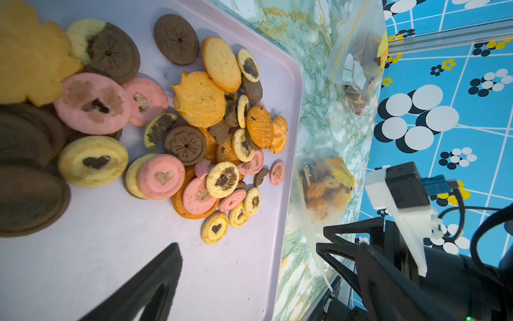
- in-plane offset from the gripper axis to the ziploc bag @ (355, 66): 18.0 cm right / 6.7 cm up
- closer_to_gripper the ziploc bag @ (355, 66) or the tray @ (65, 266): the tray
